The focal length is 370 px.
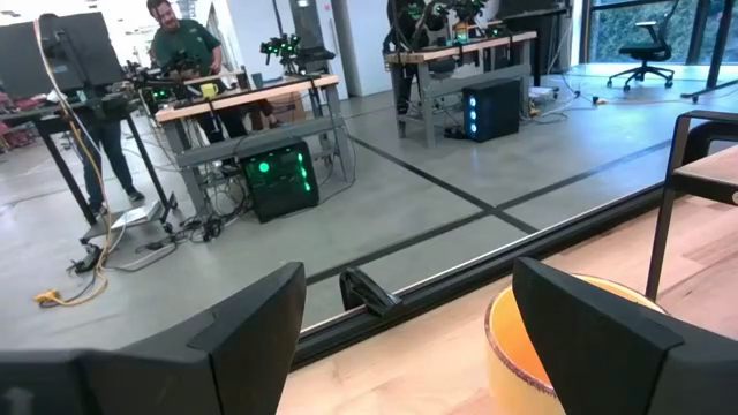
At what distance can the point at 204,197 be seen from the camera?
2.60 meters

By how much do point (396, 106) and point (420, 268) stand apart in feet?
7.63

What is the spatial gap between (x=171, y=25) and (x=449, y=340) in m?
3.18

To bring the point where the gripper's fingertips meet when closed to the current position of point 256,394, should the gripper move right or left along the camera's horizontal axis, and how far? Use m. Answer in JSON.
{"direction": "left", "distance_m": 0.033}

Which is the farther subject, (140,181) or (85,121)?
(140,181)

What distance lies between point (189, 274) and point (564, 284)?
2330 mm

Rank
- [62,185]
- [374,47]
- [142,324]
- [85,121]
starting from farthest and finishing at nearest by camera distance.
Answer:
[374,47] → [62,185] → [85,121] → [142,324]

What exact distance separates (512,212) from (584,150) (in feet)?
3.81

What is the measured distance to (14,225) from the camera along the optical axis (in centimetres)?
321.1

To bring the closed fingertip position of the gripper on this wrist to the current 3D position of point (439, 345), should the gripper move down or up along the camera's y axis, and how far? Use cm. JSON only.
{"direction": "down", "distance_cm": 9.2}

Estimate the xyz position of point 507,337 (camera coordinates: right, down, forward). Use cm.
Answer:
(7.5, 7.0, 20.6)

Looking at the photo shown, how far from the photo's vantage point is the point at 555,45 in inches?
170.86

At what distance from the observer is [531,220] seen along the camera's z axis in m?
2.06

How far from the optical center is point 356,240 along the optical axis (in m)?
2.17

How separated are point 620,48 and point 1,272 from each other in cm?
636.0

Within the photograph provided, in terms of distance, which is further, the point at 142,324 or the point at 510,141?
the point at 510,141

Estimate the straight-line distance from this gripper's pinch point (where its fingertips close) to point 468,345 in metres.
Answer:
0.23

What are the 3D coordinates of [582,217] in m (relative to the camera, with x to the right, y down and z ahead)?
(0.242, 0.007, 0.428)

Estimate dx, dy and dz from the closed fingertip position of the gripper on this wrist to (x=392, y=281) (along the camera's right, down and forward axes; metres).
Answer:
(0.084, 0.314, 1.659)

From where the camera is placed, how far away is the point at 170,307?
1.87 metres

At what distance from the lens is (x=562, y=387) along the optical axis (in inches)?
3.28

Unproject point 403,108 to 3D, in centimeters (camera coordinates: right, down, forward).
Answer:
(30.1, -102.2, 372.9)

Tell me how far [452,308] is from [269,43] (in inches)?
119.12

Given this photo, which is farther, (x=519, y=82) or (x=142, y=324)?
(x=519, y=82)

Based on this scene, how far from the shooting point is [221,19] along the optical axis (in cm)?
463.3

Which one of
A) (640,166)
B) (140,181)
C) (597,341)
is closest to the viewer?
(597,341)

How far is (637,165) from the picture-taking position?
8.169 ft
